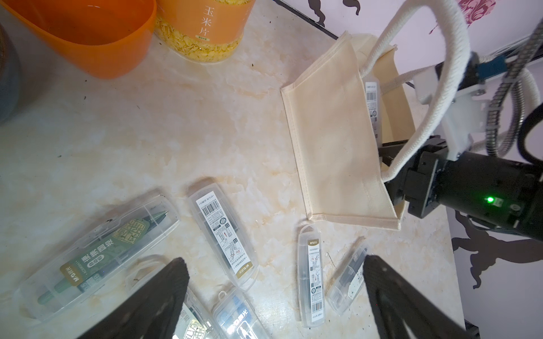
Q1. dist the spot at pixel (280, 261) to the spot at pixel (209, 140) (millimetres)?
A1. 204 millimetres

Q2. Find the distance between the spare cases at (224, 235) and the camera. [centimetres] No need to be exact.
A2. 25 centimetres

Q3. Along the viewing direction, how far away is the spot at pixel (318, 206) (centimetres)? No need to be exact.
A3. 32 centimetres

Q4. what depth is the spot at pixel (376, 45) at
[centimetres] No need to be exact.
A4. 19 centimetres

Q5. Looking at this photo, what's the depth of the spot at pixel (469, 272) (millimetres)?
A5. 599 millimetres

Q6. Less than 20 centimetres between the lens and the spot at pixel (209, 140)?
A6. No

